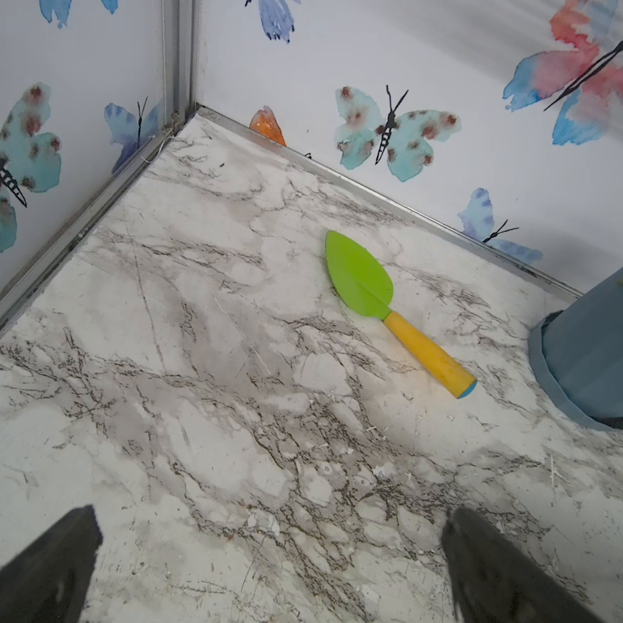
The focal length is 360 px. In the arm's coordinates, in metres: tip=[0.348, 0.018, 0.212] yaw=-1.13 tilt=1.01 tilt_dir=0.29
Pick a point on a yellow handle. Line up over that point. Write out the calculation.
Yellow handle: pixel (447, 370)
Going straight down, the gripper lands at: (202, 534)
Offset right in the picture ~ 0.220 m
Offset up in the picture ~ 0.129 m
Picture right, in the arm's axes = (cos(yaw), sin(yaw)) = (cos(-1.13), sin(-1.13)) = (0.427, -0.904)
Picture up, in the arm's axes = (-sin(yaw), cos(yaw)) = (0.904, 0.427)
Move = offset right * picture right + offset up * picture up = 0.220 * (0.427, -0.904) + 0.129 * (0.904, 0.427) = (0.211, -0.144) m
New position = tip + move = (0.348, 0.018) + (0.211, -0.144) = (0.559, -0.126) m
Length of the move = sqrt(0.211**2 + (-0.144)**2) = 0.255 m
Lined up before the move (within 0.02 m)? 0.255 >= 0.02, so no
